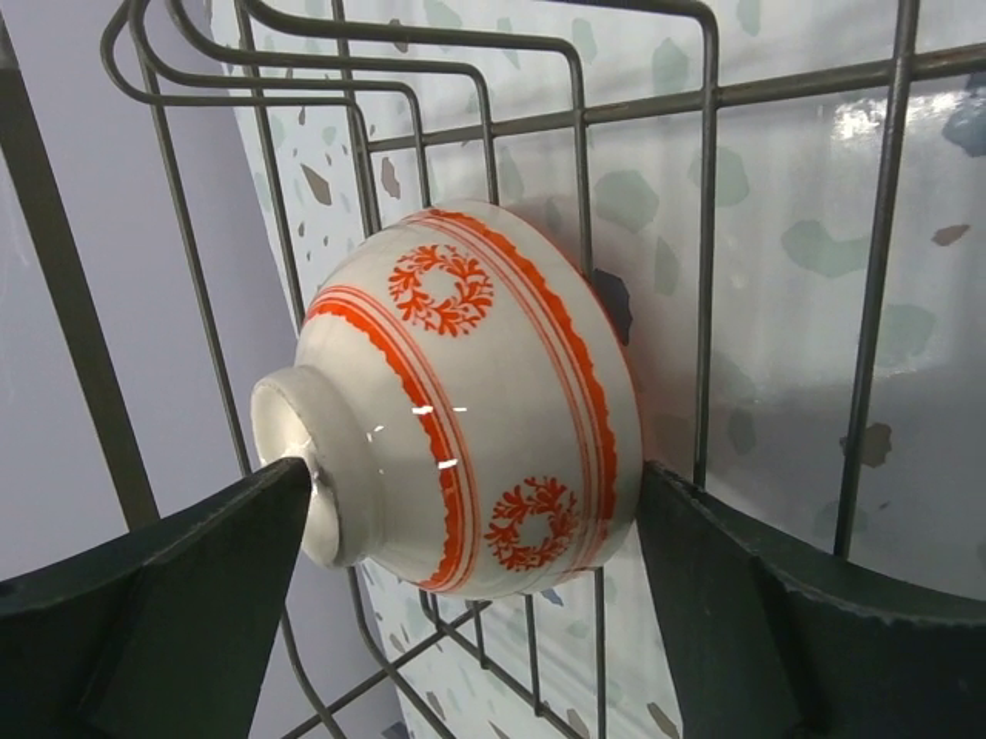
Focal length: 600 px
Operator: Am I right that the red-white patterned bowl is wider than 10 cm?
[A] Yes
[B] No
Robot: B
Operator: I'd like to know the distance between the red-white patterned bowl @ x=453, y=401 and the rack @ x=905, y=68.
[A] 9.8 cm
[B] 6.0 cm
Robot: A
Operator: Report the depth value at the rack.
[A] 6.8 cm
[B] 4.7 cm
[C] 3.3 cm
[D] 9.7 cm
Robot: D
